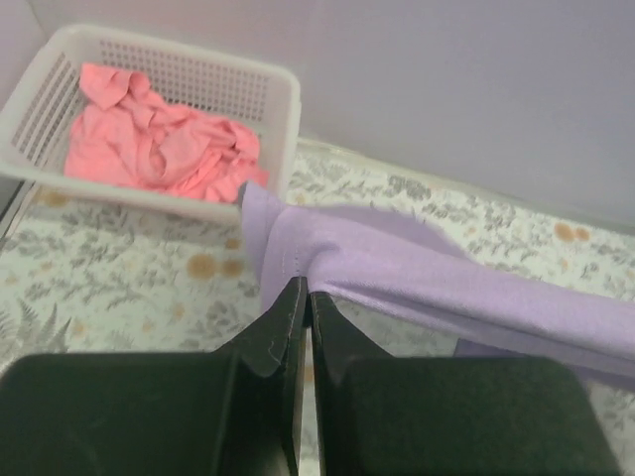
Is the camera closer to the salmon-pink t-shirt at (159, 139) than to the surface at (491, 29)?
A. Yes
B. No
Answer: B
